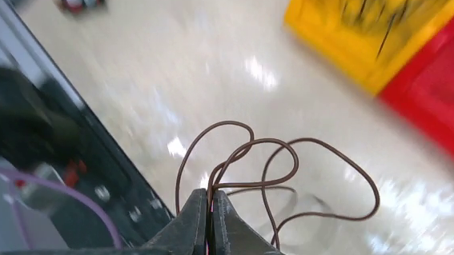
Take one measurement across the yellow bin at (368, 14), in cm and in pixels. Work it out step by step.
True size ≈ 12.6 cm
Edge pixels: (292, 28), (441, 28)
Size in the image = 441 − 292 = 149 px
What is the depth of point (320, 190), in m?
0.319
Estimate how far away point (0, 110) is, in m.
0.259
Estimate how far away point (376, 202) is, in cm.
30.3
